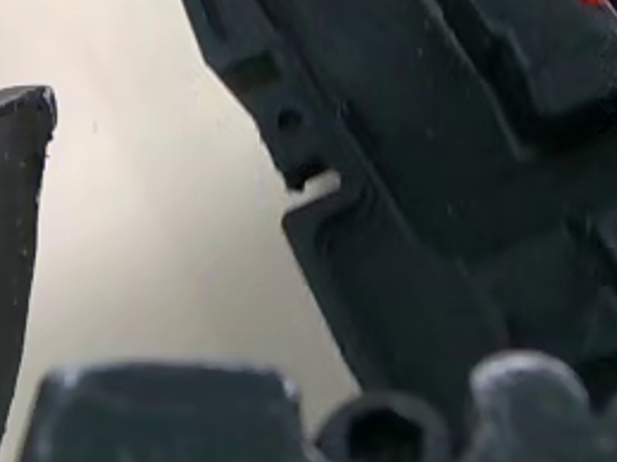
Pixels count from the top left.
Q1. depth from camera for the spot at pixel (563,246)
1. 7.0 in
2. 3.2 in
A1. 1

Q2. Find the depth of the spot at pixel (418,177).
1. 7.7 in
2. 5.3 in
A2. 1

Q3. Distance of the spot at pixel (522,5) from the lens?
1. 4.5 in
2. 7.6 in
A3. 2

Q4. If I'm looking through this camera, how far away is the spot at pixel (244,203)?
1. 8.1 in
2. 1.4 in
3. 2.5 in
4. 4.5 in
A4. 1

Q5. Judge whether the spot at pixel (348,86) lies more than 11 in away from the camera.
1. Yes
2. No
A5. 2

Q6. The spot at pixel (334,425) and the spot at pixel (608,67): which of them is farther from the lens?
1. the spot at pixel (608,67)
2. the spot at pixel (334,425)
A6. 1

